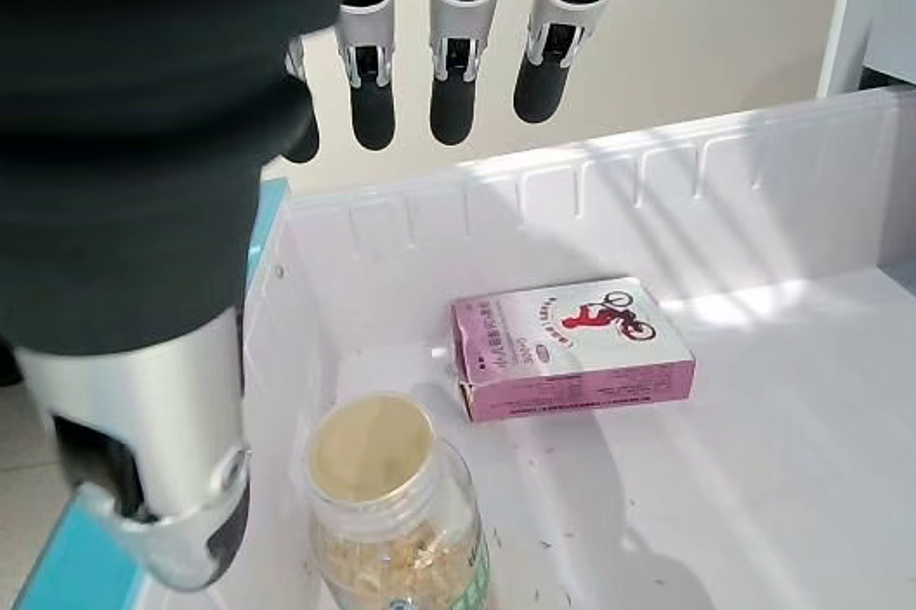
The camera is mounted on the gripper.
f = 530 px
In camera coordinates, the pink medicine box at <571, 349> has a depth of 26.9cm.
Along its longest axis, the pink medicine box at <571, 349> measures 11.2cm.
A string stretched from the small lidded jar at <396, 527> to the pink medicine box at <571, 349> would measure 15.0cm.
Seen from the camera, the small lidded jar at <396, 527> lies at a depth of 14.7cm.
